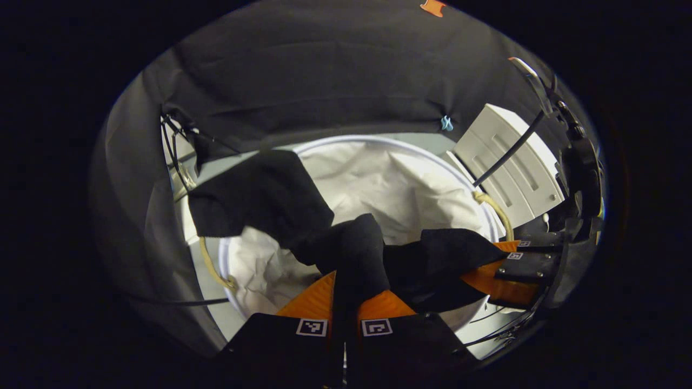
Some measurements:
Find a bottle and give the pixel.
Can't see any bottle
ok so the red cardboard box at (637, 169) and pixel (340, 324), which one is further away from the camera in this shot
Not visible
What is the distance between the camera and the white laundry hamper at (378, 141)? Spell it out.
Twenty-seven centimetres
